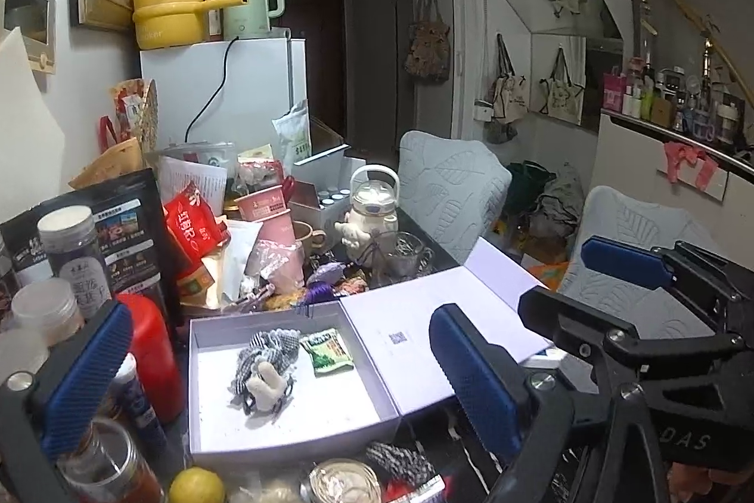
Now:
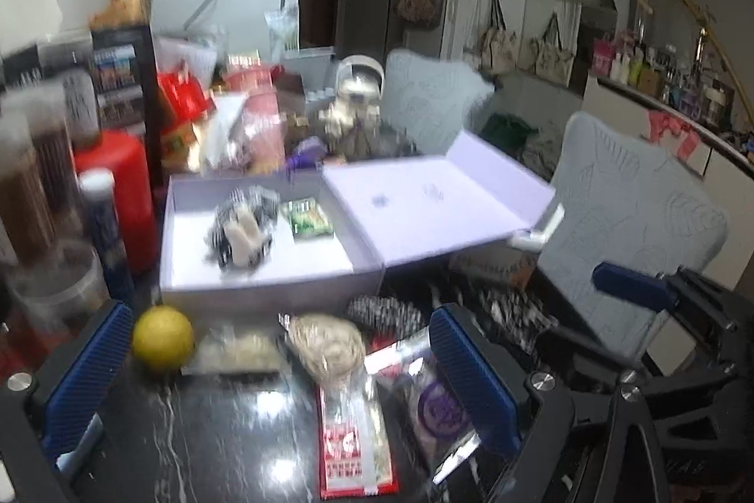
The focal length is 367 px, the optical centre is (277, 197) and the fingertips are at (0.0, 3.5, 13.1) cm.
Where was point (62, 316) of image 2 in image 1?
[108, 490]
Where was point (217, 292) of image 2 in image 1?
[243, 452]
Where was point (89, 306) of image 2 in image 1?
[130, 481]
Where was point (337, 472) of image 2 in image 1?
out of view
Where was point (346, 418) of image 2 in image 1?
out of view
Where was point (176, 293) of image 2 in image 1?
[206, 454]
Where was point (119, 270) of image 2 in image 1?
[150, 427]
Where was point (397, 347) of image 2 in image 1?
[408, 497]
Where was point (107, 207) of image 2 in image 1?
[133, 385]
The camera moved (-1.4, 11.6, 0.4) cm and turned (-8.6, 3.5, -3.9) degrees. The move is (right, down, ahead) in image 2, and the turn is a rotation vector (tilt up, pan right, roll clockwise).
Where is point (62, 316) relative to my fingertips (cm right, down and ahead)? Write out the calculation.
Same point in image 1: (108, 490)
Lens distortion: too large to triangulate
Estimated depth ≈ 23.3 cm
Right of the camera ≈ -16.3 cm
Down from the camera ≈ 9.0 cm
From the fingertips = (right, down, depth) - fingertips = (-16.3, 9.0, 23.3) - (0.0, 3.5, 13.1) = (-16.3, 5.5, 10.2) cm
Between the fingers? no
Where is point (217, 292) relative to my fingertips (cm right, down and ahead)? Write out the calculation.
Same point in image 1: (243, 452)
Lens distortion: too large to triangulate
Estimated depth ≈ 32.6 cm
Right of the camera ≈ -5.5 cm
Down from the camera ≈ 8.7 cm
From the fingertips = (right, down, depth) - fingertips = (-5.5, 8.7, 32.6) - (0.0, 3.5, 13.1) = (-5.5, 5.2, 19.5) cm
Between the fingers? no
